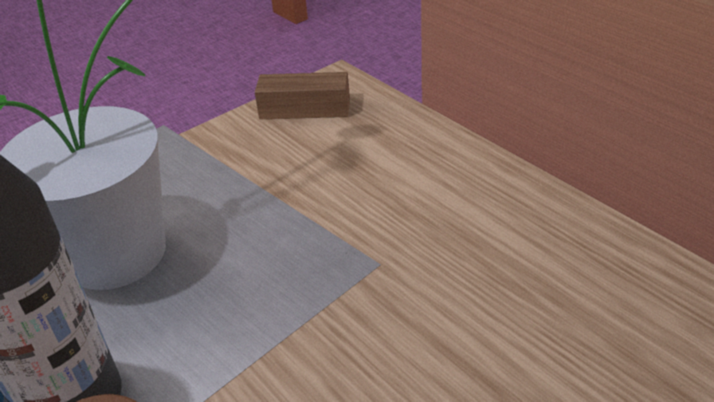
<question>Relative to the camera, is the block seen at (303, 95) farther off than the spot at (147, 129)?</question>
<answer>yes</answer>
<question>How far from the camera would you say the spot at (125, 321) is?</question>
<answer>The distance from the camera to the spot at (125, 321) comes out to 62.4 cm.</answer>
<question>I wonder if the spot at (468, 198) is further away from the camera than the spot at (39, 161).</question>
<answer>yes</answer>
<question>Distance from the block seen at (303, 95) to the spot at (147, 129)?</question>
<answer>The block seen at (303, 95) lies at a distance from the spot at (147, 129) of about 23.5 cm.</answer>
